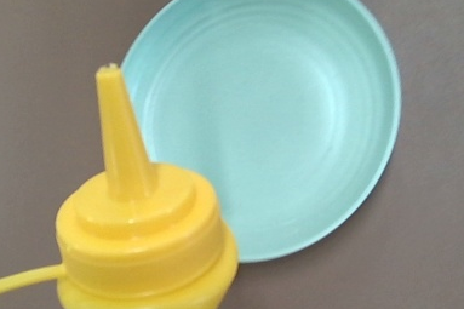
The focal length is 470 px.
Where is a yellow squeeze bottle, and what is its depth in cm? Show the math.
Location: (144, 239)
Edges: (59, 247), (223, 293)
Apparent size = sqrt((223 - 59)^2 + (293 - 247)^2) = 170 px
True size ≈ 3.7 cm
Distance from the camera = focal length * true size / apparent size = 470 * 3.7 / 170 = 10.2 cm
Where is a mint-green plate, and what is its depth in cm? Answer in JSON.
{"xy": [263, 75], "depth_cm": 32.8}
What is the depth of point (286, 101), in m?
0.320
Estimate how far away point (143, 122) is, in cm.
35.0
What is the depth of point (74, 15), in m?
0.402
